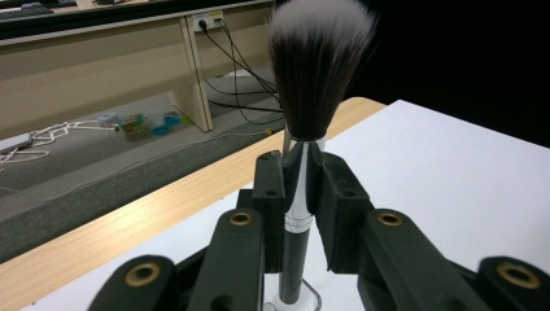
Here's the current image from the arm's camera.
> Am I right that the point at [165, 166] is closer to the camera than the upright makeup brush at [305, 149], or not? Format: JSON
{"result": false}
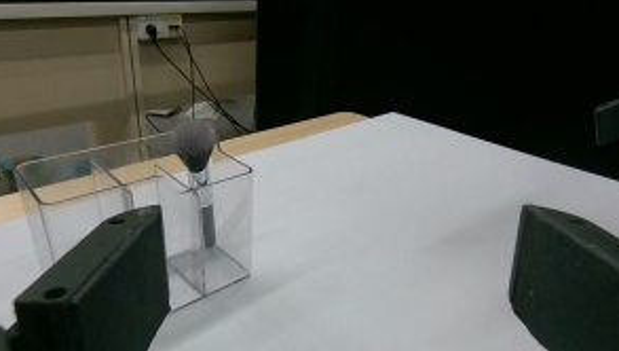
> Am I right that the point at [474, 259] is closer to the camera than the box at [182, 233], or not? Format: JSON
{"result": false}
